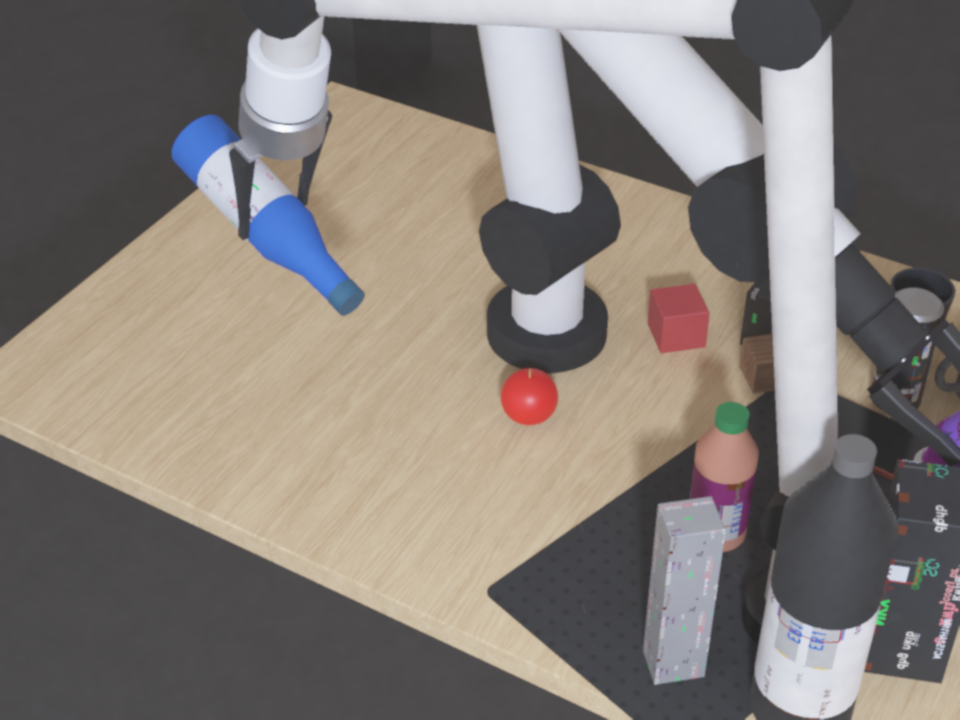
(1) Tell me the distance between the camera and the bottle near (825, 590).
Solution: 120 centimeters
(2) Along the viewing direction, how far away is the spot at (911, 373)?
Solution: 160 centimeters
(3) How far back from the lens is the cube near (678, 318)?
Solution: 168 centimeters
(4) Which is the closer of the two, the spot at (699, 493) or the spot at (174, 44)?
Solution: The spot at (699, 493)
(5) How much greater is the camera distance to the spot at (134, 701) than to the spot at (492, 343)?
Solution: 44 centimeters
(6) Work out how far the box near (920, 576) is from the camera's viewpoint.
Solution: 130 centimeters
